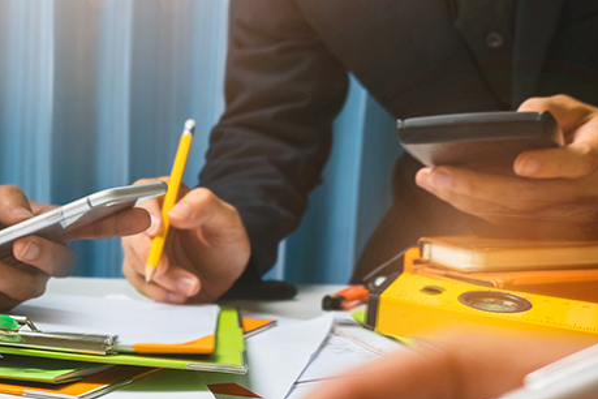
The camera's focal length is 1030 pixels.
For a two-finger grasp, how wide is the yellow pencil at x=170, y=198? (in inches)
0.3 in

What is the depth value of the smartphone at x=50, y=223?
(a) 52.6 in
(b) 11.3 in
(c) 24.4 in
c

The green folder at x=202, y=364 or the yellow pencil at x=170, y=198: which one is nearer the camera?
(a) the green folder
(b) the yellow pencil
a

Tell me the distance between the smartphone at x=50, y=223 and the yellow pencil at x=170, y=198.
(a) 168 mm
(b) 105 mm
a

